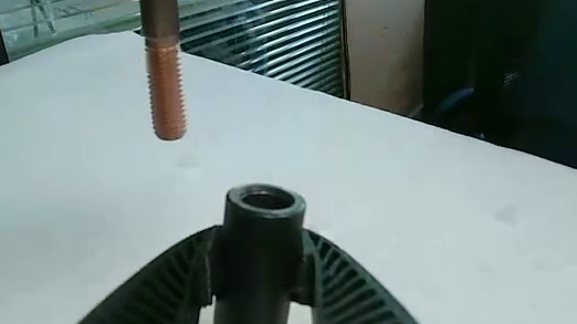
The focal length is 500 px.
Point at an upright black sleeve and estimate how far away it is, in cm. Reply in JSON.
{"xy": [259, 265], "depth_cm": 11.8}
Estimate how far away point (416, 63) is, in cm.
179.5
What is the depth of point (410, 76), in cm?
177.0
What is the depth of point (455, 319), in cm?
28.9
